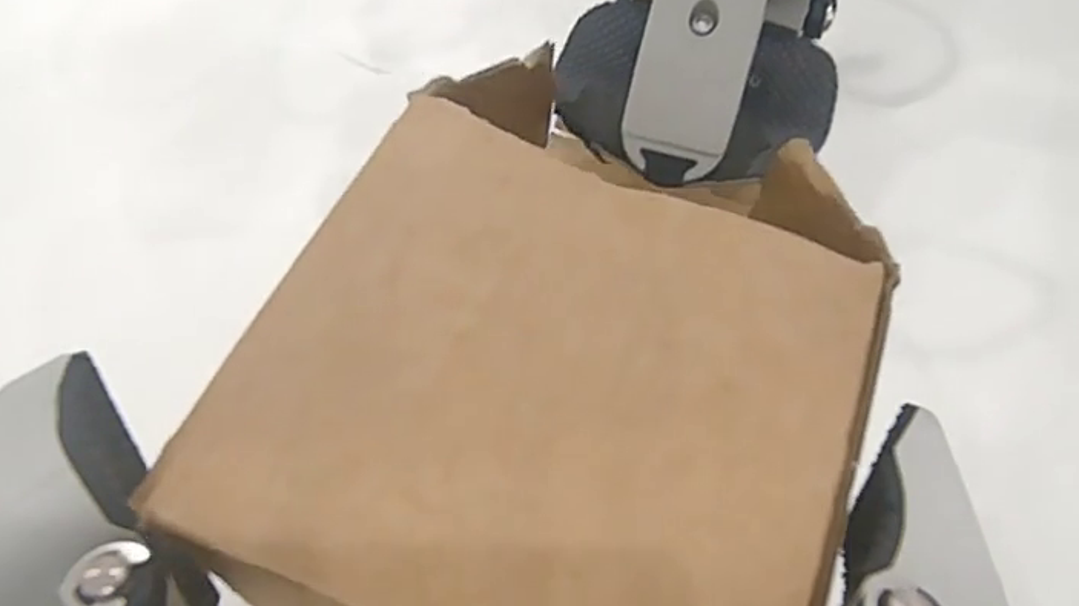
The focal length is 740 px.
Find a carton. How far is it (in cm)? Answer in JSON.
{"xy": [531, 414], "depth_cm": 9.9}
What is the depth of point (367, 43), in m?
0.246
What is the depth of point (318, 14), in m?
0.252
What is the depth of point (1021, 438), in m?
0.190
